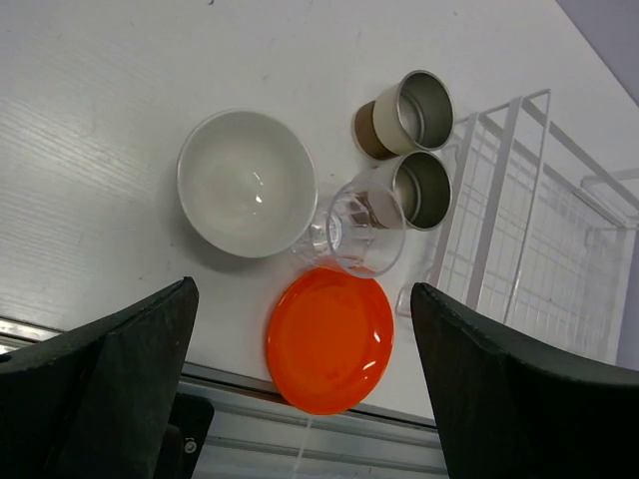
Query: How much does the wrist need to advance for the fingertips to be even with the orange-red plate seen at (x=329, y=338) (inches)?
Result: 3.9 inches
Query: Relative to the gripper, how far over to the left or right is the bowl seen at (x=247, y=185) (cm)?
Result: Left: 6.4 centimetres
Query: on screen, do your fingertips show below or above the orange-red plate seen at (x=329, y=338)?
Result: Above
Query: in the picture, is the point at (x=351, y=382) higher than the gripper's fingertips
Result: No
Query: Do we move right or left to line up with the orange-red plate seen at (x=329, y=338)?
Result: Right
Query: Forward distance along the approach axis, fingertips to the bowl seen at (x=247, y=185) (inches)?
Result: 7.6 inches
